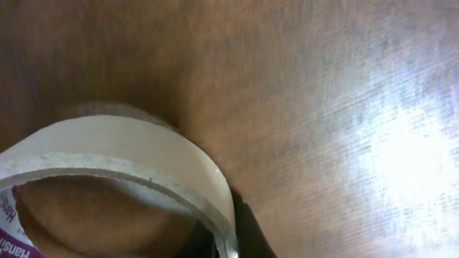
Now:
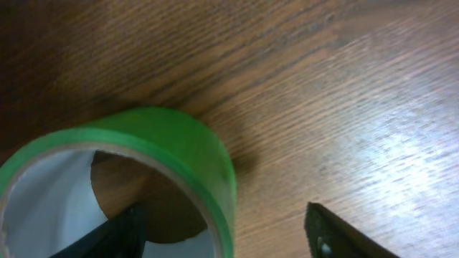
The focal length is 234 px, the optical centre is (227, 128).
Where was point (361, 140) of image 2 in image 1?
out of view
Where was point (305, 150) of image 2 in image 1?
out of view
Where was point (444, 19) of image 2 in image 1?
out of view
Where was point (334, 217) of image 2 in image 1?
on the gripper
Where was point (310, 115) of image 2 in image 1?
out of view
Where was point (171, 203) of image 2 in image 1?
out of view
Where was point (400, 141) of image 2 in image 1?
out of view
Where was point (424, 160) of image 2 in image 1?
out of view
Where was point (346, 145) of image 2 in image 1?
out of view
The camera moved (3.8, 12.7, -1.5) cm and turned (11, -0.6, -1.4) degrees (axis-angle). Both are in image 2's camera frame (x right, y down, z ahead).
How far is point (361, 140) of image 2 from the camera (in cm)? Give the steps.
In image 1: out of view, so can't triangulate
Depth: about 12.0 cm
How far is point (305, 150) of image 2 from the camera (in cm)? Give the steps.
In image 1: out of view, so can't triangulate
Depth: about 12.3 cm
